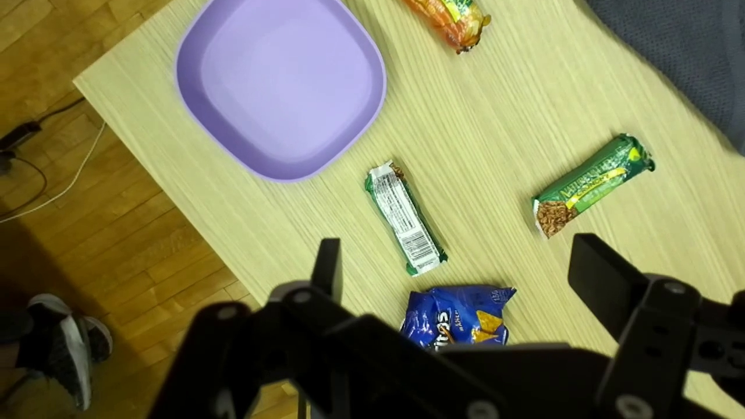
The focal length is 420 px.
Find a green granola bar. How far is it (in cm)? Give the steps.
Pixel: (591, 187)
Endpoints: (577, 166), (599, 199)
Apparent span = √((599 − 577)² + (199 − 166)²) = 40 px
Real span ≈ 4.1 cm
Distance from the camera = focal length × real span / apparent span = 420 × 4.1 / 40 = 43.0 cm
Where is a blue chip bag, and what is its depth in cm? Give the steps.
Pixel: (459, 313)
Endpoints: (403, 319), (502, 314)
Apparent span = √((502 − 403)² + (319 − 314)²) = 99 px
Real span ≈ 11.3 cm
Distance from the camera = focal length × real span / apparent span = 420 × 11.3 / 99 = 47.9 cm
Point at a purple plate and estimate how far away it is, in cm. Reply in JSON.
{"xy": [285, 81], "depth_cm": 43.7}
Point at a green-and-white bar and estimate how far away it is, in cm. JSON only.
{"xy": [404, 217], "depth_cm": 45.8}
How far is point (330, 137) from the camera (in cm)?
45.6
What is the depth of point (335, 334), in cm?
9.2
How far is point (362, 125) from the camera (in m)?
0.429
